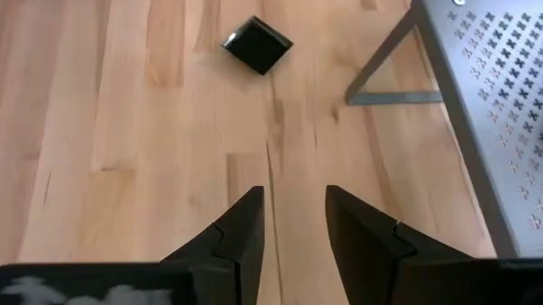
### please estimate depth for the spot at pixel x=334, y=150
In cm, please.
Approximately 32.7cm.

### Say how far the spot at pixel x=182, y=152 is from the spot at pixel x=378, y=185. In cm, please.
Approximately 21.1cm.

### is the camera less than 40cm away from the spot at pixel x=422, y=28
Yes.

